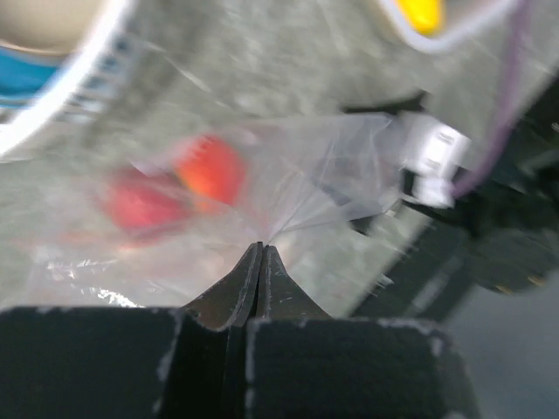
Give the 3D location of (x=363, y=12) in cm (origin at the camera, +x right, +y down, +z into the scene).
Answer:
(10.8, -25.3, 43.0)

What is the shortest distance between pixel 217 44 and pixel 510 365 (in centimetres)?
62.4

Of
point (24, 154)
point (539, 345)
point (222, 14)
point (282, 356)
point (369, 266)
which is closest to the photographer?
point (282, 356)

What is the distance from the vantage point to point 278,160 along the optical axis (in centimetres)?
42.7

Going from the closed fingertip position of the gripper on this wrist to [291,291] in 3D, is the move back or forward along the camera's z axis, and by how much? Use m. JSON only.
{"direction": "back", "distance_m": 0.057}

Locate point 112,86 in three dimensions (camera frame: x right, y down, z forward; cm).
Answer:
(-18.5, -13.9, 37.7)

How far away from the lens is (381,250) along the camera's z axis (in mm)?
474

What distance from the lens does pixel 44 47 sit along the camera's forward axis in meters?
0.317

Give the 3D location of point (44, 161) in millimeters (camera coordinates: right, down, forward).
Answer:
(-281, -60, 407)

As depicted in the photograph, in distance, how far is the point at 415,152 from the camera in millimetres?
245

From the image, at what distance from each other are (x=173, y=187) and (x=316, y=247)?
20.0cm

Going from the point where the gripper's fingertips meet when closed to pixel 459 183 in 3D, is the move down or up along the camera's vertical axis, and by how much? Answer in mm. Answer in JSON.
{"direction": "up", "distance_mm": 43}

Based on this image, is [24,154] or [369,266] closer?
[24,154]

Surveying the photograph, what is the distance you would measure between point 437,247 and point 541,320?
0.701 ft

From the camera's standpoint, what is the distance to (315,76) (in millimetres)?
433

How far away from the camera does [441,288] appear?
1.597 ft

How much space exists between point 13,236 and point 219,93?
1.006ft

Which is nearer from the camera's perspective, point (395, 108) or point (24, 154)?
point (395, 108)

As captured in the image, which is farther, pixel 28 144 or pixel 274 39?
pixel 274 39

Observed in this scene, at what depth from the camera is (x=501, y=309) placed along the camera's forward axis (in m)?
0.504

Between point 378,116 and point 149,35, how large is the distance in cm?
28.3

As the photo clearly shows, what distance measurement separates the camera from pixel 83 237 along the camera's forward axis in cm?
42.4

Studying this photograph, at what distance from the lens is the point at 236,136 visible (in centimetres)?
42.3

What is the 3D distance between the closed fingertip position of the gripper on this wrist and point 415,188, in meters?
0.168

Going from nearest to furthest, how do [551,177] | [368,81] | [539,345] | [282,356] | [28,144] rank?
[282,356]
[551,177]
[28,144]
[368,81]
[539,345]

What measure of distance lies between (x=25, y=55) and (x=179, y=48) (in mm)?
168

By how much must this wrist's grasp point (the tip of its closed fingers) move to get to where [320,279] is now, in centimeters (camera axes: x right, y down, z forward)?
(6.3, 7.5, 31.9)
